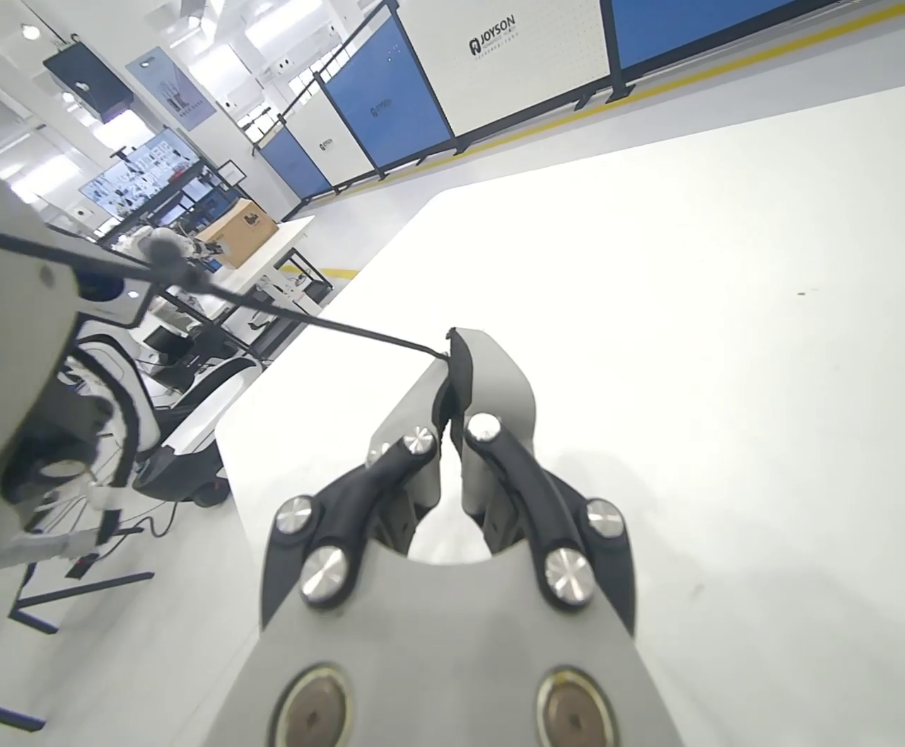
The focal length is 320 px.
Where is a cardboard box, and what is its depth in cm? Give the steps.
Location: (235, 230)
Edges: (222, 247), (262, 209)
Size in the image = sqrt((262 - 222)^2 + (247 - 209)^2) = 55 px
Real size ≈ 27.7 cm
Depth = focal length * real size / size in the image = 320 * 27.7 / 55 = 161.2 cm
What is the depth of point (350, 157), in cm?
343.6
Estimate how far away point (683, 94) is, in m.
1.599
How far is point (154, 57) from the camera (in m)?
3.013
